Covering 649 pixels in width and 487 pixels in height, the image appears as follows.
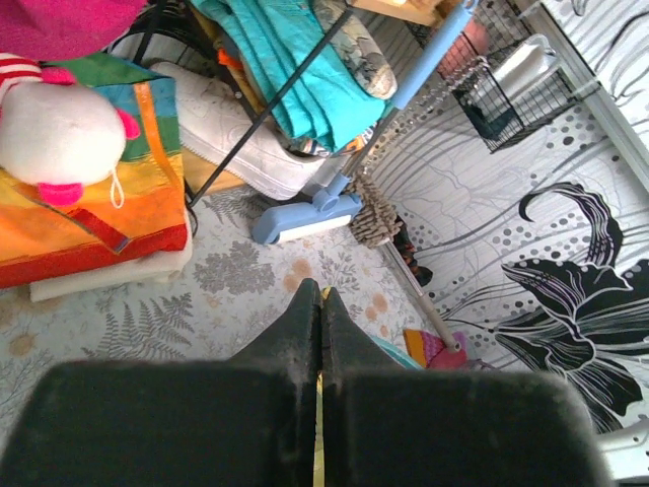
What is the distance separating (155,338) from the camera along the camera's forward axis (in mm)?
471

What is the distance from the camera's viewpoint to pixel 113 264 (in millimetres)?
431

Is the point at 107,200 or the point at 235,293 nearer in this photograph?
the point at 107,200

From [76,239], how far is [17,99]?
145mm

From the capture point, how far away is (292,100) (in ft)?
1.432

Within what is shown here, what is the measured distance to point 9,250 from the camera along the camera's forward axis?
36.7cm

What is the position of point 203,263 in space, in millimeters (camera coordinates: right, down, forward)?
(-172, 19, 557)

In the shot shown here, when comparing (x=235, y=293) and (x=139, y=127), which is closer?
(x=139, y=127)

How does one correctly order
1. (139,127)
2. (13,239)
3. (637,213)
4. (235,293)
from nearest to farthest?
(13,239) < (139,127) < (235,293) < (637,213)

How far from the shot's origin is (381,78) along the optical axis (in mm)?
497

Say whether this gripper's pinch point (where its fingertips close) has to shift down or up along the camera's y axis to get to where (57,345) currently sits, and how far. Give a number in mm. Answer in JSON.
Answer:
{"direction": "down", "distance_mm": 84}

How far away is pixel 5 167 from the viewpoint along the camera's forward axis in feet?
1.283

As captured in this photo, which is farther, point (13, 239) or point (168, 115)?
point (168, 115)

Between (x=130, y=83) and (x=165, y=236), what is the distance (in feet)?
0.672

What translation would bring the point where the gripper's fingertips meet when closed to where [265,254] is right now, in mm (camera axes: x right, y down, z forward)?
(-94, -9, 489)

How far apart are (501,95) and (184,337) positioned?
0.556m

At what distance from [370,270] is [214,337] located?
1.221 feet

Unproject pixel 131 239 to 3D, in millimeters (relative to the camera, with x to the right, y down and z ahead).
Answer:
(-219, -11, 444)

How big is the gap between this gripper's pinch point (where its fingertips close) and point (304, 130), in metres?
0.338

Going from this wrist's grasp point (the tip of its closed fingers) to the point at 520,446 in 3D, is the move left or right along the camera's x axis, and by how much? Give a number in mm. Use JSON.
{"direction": "right", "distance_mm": 17}

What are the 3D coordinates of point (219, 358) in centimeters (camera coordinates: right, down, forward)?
(-13.6, 14.1, 51.1)

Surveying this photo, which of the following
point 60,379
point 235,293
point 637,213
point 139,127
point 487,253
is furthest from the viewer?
point 487,253

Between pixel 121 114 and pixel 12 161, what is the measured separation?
0.122 m

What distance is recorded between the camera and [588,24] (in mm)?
618

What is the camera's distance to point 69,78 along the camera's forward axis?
432 mm

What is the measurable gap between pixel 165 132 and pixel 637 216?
758mm

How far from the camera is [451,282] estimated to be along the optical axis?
0.899 m
